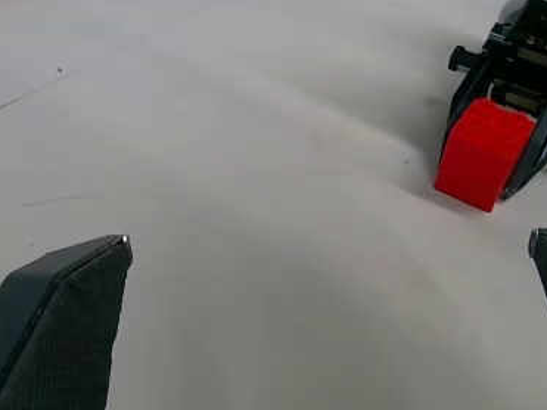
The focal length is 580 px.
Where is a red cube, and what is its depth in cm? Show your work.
Pixel: (487, 152)
Edges: (460, 199), (503, 107)
Apparent span = sqrt((503 - 460)^2 + (199 - 107)^2) = 102 px
Actual span: about 4.7 cm
Distance = focal length * actual span / apparent span = 580 * 4.7 / 102 = 26.7 cm
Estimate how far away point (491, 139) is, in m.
0.26
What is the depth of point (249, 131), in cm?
31.5
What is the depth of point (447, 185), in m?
0.28
